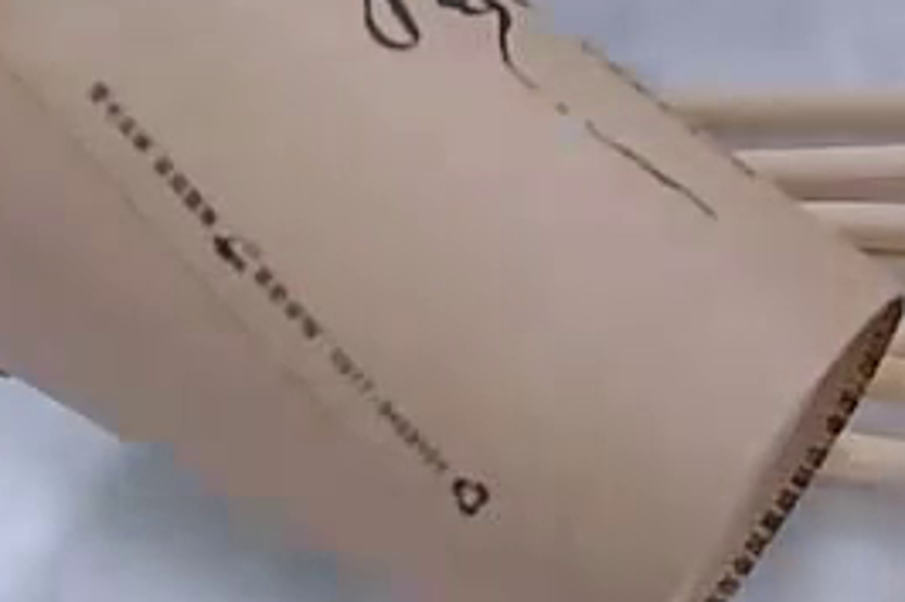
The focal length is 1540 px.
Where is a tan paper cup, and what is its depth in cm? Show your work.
Position in the image: (239, 168)
Opposite edges: (205, 474), (528, 7)
Size in the image = √((528 - 205)² + (474 - 7)²) = 568 px
Actual size ≈ 4.9 cm
Depth = focal length · actual size / size in the image = 1540 · 4.9 / 568 = 13.3 cm
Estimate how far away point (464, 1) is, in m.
0.130
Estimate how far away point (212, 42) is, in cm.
12.5
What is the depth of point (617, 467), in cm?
11.7
